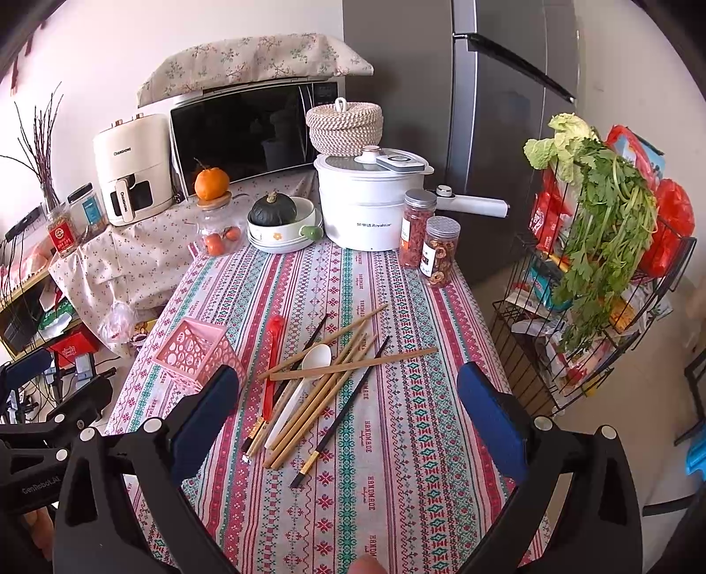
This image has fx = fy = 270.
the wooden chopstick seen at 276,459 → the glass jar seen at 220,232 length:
493 millimeters
